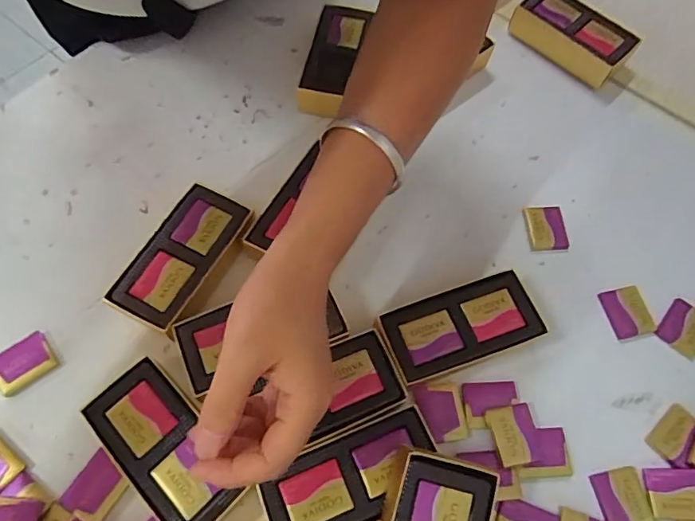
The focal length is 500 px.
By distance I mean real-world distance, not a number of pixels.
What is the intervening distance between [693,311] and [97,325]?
0.475 m

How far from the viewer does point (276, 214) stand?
39.2 centimetres

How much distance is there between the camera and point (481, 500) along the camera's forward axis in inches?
11.10

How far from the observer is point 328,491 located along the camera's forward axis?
12.31 inches

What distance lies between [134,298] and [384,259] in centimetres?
19.6

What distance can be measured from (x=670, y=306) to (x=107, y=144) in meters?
0.504

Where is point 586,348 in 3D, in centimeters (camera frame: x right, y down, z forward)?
(19.0, 7.0, 39.4)

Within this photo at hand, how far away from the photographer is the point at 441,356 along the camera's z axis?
0.351 meters

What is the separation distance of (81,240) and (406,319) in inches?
10.65

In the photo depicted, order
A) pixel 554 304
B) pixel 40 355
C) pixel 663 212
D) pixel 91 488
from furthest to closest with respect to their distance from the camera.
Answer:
pixel 663 212 > pixel 554 304 > pixel 40 355 > pixel 91 488

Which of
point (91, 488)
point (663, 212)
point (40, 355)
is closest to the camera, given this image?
point (91, 488)

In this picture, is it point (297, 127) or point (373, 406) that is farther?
point (297, 127)

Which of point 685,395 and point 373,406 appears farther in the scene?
point 685,395

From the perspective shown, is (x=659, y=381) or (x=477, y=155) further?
(x=477, y=155)

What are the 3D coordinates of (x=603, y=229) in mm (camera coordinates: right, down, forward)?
(229, -27, 444)

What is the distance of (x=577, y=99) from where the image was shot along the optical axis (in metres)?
0.505

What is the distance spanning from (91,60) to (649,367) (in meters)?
0.572

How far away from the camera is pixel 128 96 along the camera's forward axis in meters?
0.471

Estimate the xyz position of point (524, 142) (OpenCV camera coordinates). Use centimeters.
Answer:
(17.0, -11.4, 47.6)

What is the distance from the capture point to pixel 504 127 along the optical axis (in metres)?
0.483

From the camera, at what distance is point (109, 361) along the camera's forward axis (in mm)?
370

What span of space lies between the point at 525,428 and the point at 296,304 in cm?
21.1

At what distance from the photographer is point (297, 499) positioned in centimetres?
31.0
